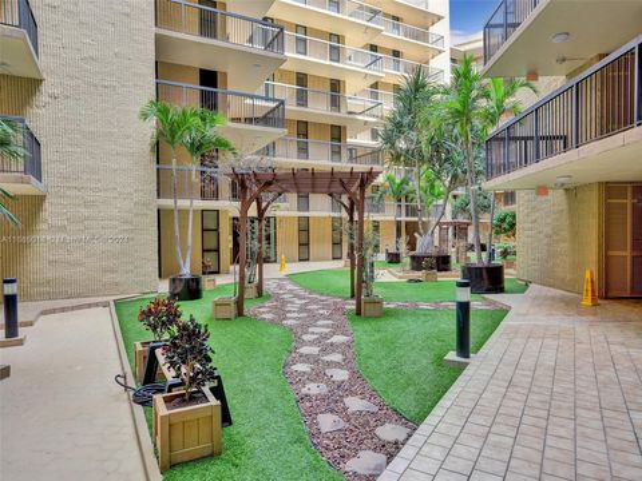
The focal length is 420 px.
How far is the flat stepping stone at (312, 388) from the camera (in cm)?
460.5
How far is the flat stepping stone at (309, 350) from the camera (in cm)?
614.5
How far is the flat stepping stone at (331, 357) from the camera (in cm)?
577.5
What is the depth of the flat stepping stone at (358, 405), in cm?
414.5
